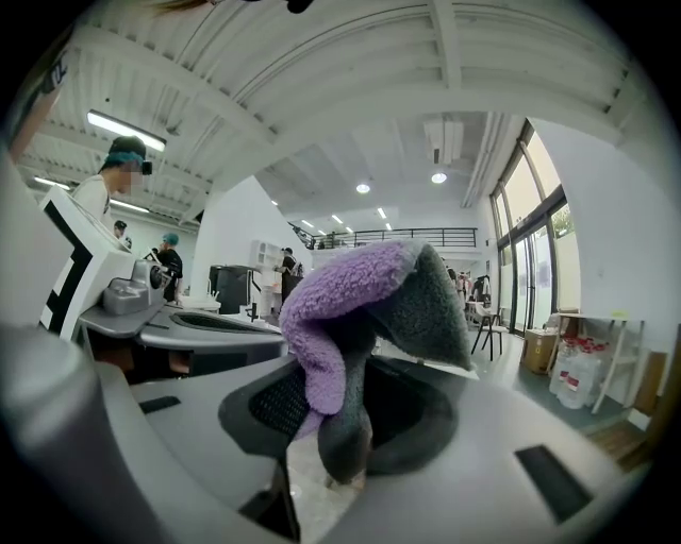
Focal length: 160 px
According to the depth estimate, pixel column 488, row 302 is 3.58 m from the camera.
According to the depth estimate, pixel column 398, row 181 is 4.83 m from the camera.
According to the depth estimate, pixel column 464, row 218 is 4.68 m from the camera.
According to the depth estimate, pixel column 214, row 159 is 1.68 m from the camera.
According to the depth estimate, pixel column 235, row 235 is 2.93 m from the camera.
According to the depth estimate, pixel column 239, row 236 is 3.06 m from the camera.
